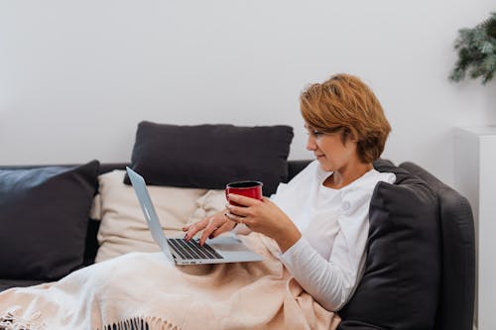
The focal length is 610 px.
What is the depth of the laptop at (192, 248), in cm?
170.8
